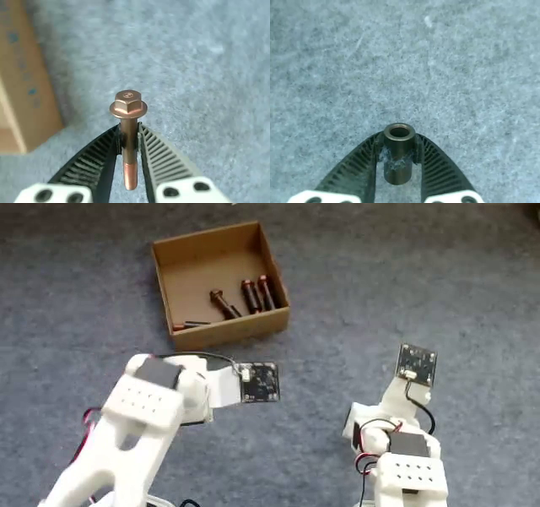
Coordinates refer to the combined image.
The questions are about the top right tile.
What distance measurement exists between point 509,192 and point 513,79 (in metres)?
0.08

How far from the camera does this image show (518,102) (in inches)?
5.29

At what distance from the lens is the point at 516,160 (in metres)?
0.13

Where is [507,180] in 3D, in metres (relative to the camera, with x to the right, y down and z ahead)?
(0.068, 0.056, 0.134)

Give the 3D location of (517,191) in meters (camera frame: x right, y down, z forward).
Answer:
(0.075, 0.063, 0.133)

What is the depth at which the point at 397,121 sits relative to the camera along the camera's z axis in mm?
143

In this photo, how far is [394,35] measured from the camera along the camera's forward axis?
0.14m

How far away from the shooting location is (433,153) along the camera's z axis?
10.6 centimetres

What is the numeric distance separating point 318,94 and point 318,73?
1.7 cm

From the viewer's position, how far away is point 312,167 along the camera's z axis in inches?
5.89

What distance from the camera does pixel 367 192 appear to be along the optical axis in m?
0.08

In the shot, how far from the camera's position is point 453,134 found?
0.14m

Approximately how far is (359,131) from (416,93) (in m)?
0.05

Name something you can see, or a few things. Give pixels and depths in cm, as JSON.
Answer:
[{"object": "dark sleeve", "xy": [398, 148], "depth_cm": 10.8}]

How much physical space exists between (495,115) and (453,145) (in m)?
0.04
